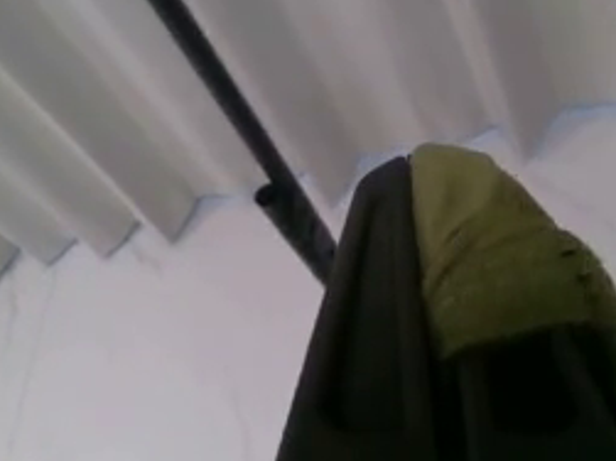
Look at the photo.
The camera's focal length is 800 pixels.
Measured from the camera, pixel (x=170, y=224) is 5.9 ft away.
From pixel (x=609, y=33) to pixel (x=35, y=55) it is 3.4 ft.
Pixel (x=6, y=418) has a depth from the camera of 5.6 ft.
